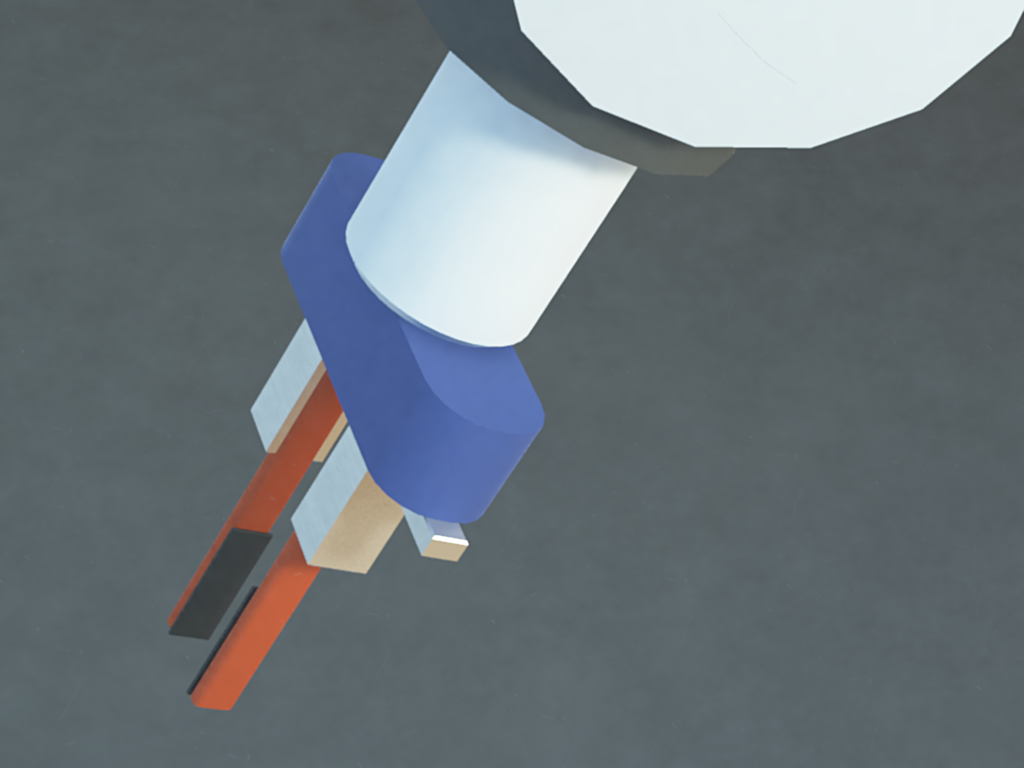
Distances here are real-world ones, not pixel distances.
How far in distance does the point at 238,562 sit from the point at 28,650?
1341 mm

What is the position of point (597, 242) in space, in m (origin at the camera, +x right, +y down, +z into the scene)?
(0.079, -0.131, 2.223)

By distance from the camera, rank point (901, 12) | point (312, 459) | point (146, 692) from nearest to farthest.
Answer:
1. point (901, 12)
2. point (312, 459)
3. point (146, 692)

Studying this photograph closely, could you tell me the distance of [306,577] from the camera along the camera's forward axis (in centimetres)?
55.9

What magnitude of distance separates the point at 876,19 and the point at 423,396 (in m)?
0.123

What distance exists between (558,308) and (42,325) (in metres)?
0.460

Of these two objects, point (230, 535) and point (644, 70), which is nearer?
point (644, 70)

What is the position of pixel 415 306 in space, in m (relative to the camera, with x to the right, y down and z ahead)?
(-0.020, -0.016, 0.508)

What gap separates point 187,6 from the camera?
2469 millimetres

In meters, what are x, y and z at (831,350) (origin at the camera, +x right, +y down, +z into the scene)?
(0.283, -0.030, 2.126)

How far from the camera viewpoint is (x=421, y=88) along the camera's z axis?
7.806ft

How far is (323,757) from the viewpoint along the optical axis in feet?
5.940

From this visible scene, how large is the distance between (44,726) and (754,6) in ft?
4.855

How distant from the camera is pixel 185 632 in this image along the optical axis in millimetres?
595

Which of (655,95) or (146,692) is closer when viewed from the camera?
(655,95)

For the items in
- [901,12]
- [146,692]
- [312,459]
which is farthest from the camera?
[146,692]

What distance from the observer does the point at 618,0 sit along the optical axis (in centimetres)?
44.0

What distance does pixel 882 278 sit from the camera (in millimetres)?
2193

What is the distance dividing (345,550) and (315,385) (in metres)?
0.041

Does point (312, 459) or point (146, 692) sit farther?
point (146, 692)

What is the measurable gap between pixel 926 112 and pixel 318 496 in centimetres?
190.0

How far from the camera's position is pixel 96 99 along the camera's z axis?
7.744 feet

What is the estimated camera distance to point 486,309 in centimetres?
50.9
